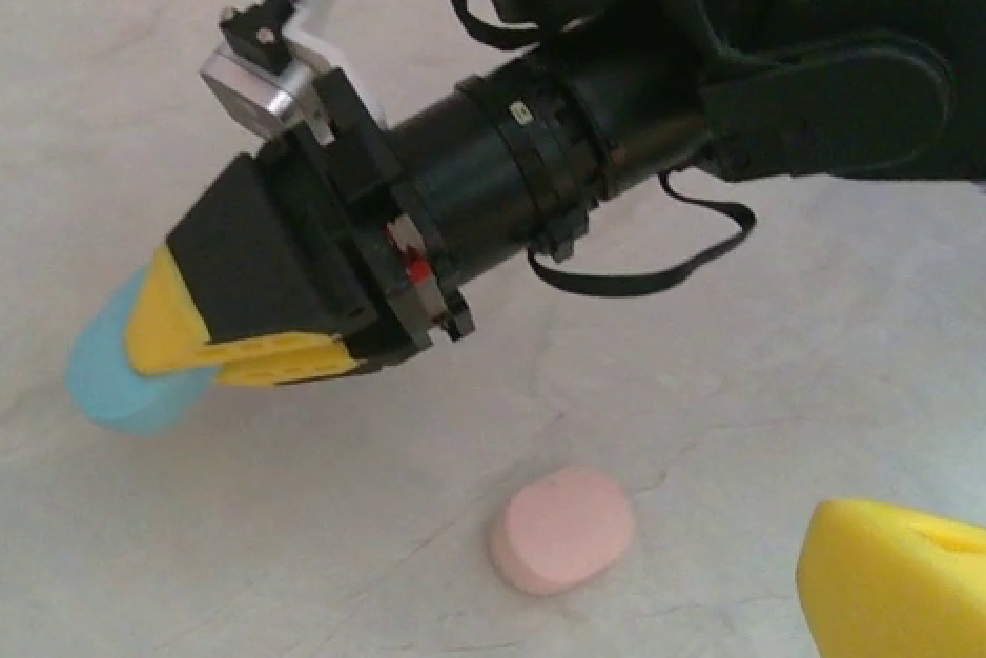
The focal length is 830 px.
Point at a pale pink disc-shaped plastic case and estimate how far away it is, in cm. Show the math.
Position in the image: (564, 528)
Edges: (494, 564), (625, 498)
Apparent size = √((625 − 494)² + (564 − 498)²) = 147 px
Actual size ≈ 6.1 cm
Distance = focal length × actual size / apparent size = 830 × 6.1 / 147 = 34.4 cm
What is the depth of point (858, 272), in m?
0.526
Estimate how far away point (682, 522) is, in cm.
36.9
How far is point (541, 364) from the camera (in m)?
0.401
